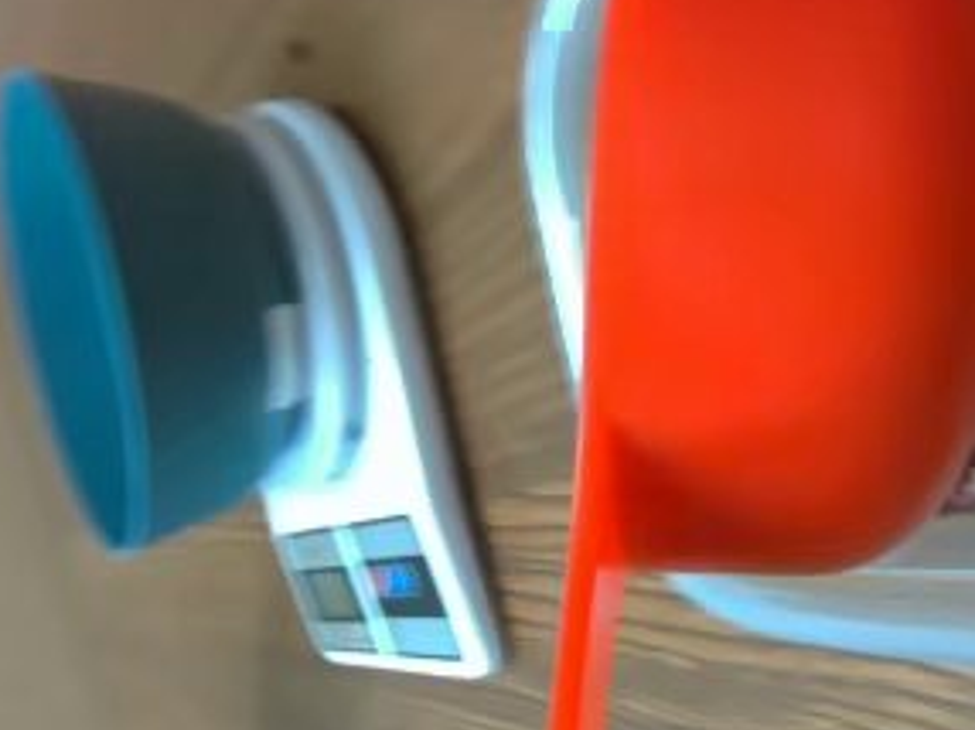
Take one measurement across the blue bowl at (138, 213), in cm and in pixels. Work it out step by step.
True size ≈ 13.5 cm
Edge pixels: (99, 87), (215, 508)
Apparent size = √((215 - 99)² + (508 - 87)²) = 437 px
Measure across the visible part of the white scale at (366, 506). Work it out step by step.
True size ≈ 21.0 cm
Edge pixels: (269, 105), (405, 669)
Apparent size = √((405 - 269)² + (669 - 105)²) = 580 px
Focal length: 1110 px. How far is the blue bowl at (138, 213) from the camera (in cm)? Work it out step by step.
Distance from the camera = focal length · true size / apparent size = 1110 · 13.5 / 437 = 34.3 cm
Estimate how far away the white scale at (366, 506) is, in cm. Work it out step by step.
Distance from the camera = focal length · true size / apparent size = 1110 · 21.0 / 580 = 40.2 cm
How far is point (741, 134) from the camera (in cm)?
8.6
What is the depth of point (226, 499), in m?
0.386
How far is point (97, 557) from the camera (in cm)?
98.5
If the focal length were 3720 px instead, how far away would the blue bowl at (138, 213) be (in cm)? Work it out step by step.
Distance from the camera = focal length · true size / apparent size = 3720 · 13.5 / 437 = 114.9 cm
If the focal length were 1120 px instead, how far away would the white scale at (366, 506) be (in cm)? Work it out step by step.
Distance from the camera = focal length · true size / apparent size = 1120 · 21.0 / 580 = 40.6 cm
